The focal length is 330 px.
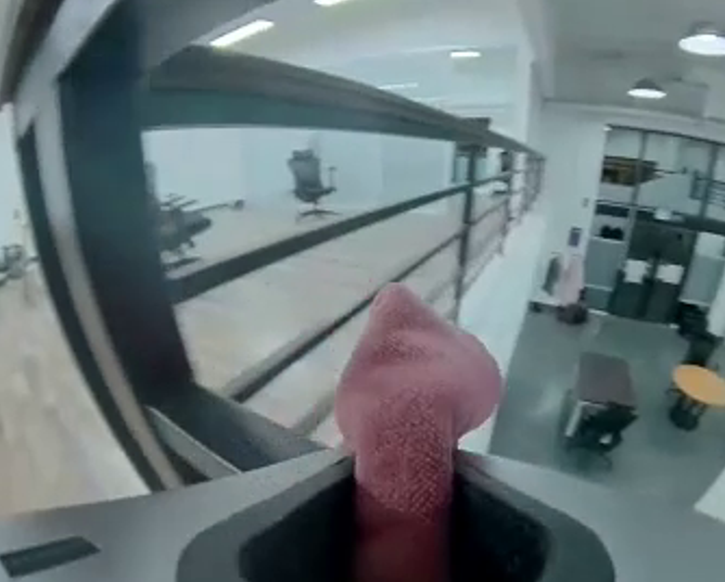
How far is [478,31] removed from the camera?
3.72 meters

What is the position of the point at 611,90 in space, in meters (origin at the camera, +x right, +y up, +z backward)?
(5.079, 4.293, -5.070)

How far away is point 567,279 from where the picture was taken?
22.728 ft

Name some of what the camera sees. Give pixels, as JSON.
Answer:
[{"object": "pink cloth", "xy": [411, 461]}]

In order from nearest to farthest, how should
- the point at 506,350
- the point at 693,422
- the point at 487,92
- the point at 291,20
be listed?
the point at 506,350 → the point at 693,422 → the point at 291,20 → the point at 487,92

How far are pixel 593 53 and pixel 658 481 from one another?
780.5 cm

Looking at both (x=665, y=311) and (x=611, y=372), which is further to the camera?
(x=665, y=311)

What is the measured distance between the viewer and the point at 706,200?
491.9cm

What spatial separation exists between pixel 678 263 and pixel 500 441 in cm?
636.5

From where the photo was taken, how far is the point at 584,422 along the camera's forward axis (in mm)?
3628

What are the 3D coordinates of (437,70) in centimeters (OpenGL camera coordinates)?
(102.7, 325.9, -421.5)

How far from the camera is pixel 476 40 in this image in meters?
3.78

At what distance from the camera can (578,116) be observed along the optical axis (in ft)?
18.89

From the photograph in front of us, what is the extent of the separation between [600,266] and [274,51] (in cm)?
871.1

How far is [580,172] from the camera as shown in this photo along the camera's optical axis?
6.17 meters

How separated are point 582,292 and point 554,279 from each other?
3.397 ft

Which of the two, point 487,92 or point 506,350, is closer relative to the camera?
point 506,350

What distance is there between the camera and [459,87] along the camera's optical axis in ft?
22.06
